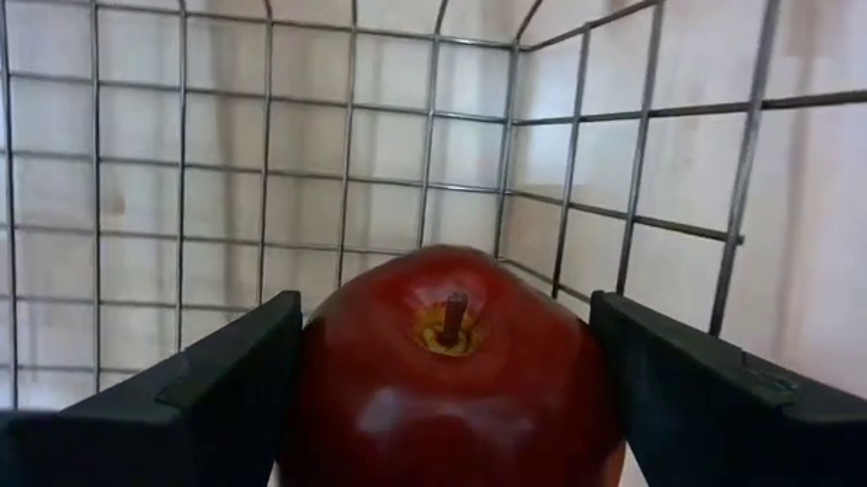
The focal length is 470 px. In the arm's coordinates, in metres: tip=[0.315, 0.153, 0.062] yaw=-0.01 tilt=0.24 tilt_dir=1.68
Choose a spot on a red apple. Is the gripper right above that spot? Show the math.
Red apple: pixel (454, 391)
Where the gripper would land: (449, 311)
Offset right in the image ~ -0.001 m
Offset up in the image ~ -0.006 m
Image right, in the arm's axes = (cos(yaw), sin(yaw)) = (cos(-0.01), sin(-0.01)) = (1.000, -0.010)
Image up, in the arm's axes = (-sin(yaw), cos(yaw)) = (0.010, 1.000)
Move = offset right * image right + offset up * image up = -0.001 * (1.000, -0.010) + (-0.006) * (0.010, 1.000) = (-0.001, -0.006) m
Goal = tip + move = (0.315, 0.153) + (-0.001, -0.006) = (0.314, 0.147) m
Length of the move = sqrt((-0.001)**2 + (-0.006)**2) = 0.006 m
Lined up (within 0.02 m)? 0.006 < 0.02, so yes
